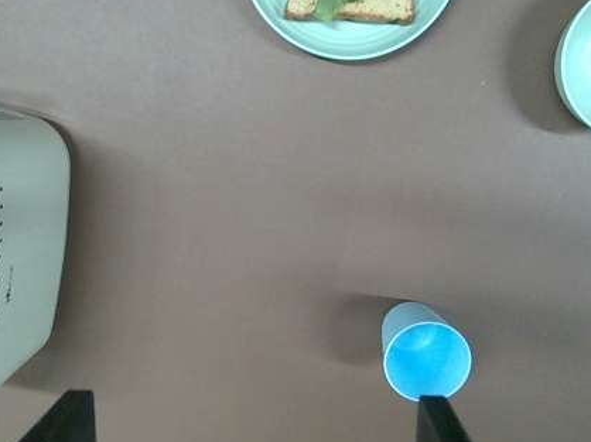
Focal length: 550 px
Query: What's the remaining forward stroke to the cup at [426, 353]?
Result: I'd say 37.2 centimetres.
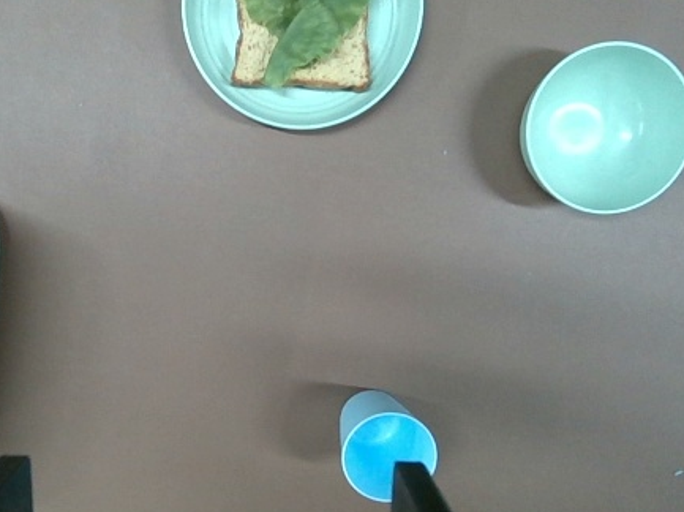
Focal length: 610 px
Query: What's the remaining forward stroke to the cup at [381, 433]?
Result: I'd say 38.6 centimetres.
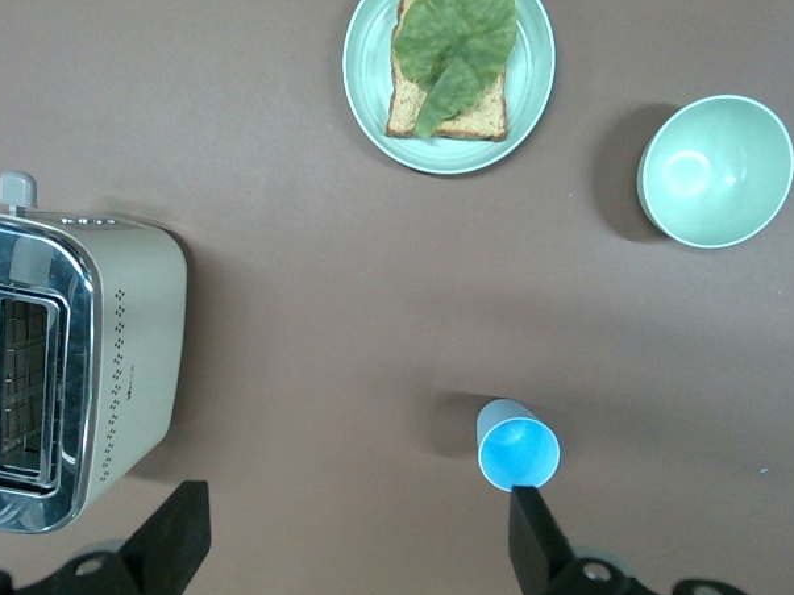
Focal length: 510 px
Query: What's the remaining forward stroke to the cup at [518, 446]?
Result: I'd say 37.5 centimetres.
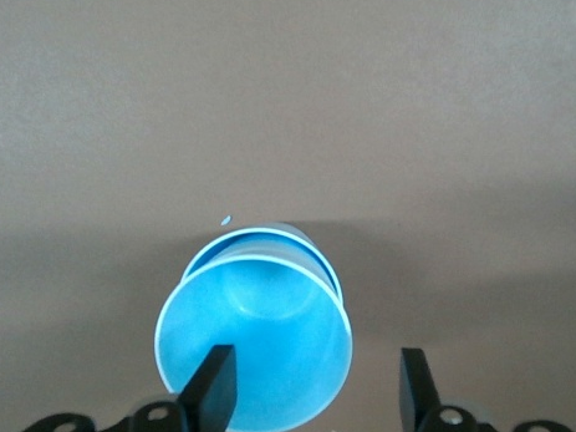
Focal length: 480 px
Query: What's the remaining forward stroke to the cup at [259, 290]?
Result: I'd say 12.4 centimetres.
